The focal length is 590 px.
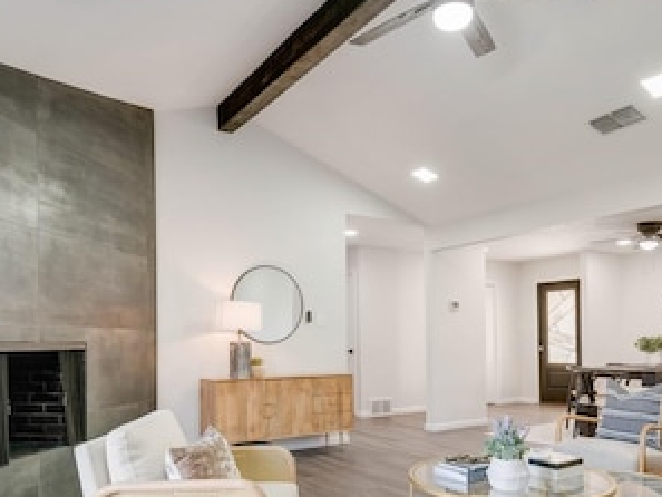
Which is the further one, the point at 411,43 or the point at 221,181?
the point at 221,181

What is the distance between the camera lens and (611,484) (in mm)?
2580

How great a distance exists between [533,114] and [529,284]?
554cm

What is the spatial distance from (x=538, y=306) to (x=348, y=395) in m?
4.89

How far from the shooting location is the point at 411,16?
299 centimetres

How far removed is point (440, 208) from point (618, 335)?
4007mm

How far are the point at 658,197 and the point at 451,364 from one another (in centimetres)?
322

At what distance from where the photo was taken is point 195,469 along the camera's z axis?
7.83ft

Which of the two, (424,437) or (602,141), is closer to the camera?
(602,141)

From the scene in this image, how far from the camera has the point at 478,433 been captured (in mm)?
6428

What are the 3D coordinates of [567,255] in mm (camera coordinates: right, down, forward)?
(3594, 130, 8829)

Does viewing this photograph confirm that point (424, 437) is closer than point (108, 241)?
No

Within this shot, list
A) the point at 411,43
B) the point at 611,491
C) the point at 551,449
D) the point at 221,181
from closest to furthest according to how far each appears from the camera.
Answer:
the point at 611,491, the point at 551,449, the point at 411,43, the point at 221,181

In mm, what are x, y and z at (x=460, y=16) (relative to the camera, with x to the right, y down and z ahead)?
(601, -1029, 2853)

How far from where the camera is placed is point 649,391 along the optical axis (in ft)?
13.0

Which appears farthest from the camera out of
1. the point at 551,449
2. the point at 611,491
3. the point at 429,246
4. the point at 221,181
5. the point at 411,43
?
the point at 429,246

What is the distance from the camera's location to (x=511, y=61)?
4.07 meters

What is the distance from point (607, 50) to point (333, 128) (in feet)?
8.13

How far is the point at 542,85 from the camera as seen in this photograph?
165 inches

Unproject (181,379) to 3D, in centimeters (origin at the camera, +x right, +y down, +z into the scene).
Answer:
(-127, 115, 510)

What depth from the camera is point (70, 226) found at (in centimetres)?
417

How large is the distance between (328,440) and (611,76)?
13.3 ft

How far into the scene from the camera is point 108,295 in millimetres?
4473
